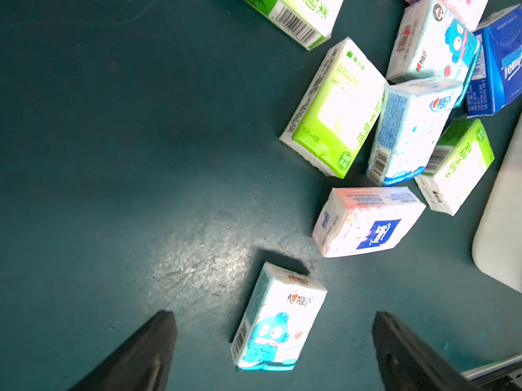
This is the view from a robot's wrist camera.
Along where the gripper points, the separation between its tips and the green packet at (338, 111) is 10 cm.
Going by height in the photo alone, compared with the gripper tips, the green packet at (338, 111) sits higher.
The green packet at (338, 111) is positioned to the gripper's right.
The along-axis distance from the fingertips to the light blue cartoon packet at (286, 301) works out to 6 cm.
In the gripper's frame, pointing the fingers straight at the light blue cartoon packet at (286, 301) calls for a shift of 1 cm right and 5 cm down.
